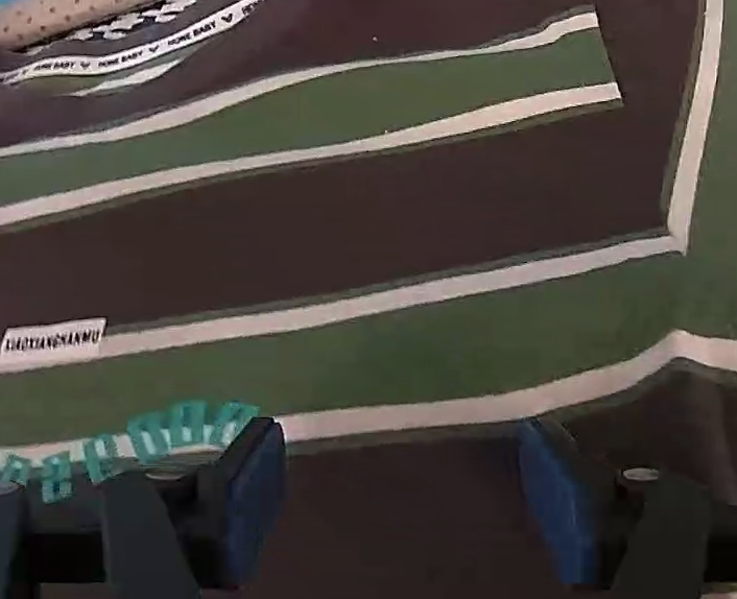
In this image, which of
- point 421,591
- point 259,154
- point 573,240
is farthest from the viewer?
point 259,154

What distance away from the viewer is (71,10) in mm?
319

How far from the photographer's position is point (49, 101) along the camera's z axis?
276 millimetres

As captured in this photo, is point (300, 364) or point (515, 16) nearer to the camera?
point (300, 364)

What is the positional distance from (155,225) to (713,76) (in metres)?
0.169

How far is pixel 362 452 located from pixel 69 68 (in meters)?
0.207

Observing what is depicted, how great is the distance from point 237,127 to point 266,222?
0.133 feet

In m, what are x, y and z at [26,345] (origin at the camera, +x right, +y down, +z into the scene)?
(-0.103, 0.015, 0.219)

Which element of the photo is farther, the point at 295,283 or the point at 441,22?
the point at 441,22

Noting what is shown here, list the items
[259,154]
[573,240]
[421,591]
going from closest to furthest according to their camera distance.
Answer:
[421,591]
[573,240]
[259,154]

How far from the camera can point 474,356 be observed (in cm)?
17.8

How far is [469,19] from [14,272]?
168 millimetres

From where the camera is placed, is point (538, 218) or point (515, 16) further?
point (515, 16)

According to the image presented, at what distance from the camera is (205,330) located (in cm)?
20.4

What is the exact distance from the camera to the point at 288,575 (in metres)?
0.165

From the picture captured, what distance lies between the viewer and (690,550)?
0.074m

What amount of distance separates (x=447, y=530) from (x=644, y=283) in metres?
0.071

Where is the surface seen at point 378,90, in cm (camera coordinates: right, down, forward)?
(0.3, -6.3, 22.8)

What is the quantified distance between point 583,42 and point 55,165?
179mm

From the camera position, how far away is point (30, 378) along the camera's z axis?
21.3 centimetres

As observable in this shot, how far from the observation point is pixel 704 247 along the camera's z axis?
0.170 metres

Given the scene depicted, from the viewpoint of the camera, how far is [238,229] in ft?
0.713

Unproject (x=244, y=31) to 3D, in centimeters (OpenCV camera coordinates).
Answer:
(-4.4, -9.3, 25.9)
